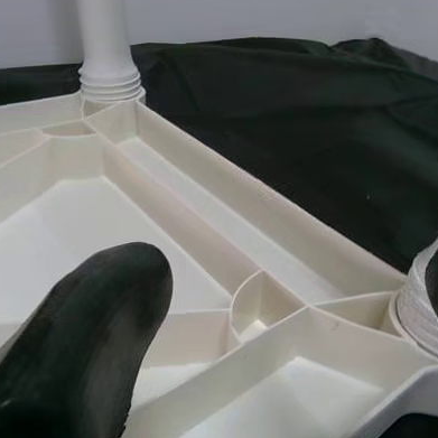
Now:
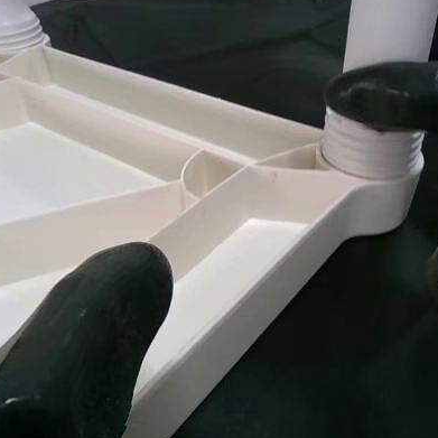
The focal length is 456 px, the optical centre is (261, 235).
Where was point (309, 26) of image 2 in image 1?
[384, 101]
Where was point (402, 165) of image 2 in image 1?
moved
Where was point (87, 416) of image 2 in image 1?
on the gripper
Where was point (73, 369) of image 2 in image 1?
on the gripper
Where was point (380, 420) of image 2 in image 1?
out of view
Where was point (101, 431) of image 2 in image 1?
on the gripper
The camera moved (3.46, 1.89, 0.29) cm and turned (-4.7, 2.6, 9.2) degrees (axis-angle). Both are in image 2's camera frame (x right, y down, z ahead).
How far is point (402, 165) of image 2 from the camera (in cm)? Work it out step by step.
In image 1: it moved, so can't triangulate
Depth ≈ 21.7 cm
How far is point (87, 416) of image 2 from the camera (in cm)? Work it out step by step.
In image 1: it moves with the camera, so can't triangulate
Depth ≈ 6.3 cm
